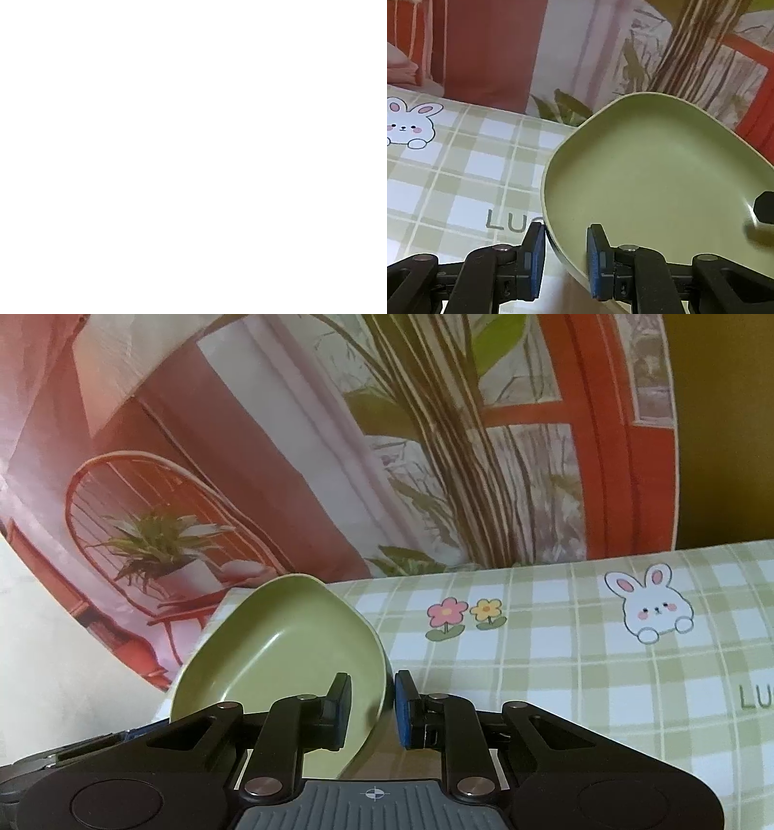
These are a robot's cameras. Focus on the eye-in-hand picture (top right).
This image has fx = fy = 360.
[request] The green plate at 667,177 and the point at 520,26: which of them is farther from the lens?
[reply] the point at 520,26
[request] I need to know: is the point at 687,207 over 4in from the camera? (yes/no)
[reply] yes
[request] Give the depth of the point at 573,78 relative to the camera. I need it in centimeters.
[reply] 44.3cm
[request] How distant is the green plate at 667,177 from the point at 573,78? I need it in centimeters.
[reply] 26.1cm
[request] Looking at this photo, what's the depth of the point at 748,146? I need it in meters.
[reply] 0.214m
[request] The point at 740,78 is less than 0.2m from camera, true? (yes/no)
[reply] no
